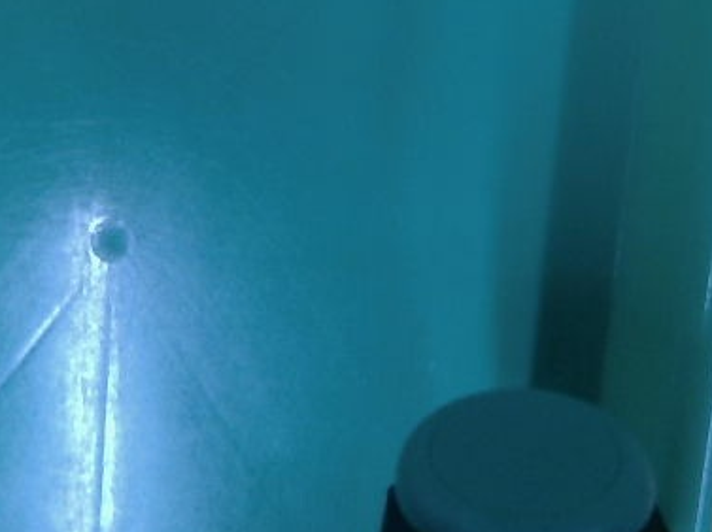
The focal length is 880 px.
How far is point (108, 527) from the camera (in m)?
0.196
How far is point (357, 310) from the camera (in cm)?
19.0
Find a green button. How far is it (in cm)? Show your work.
Location: (525, 483)
Opposite edges: (395, 484), (652, 484)
Size in the image = 652 - 395 = 257 px
Real size ≈ 3.9 cm
Depth = focal length × real size / size in the image = 880 × 3.9 / 257 = 13.4 cm
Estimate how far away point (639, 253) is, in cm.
18.6
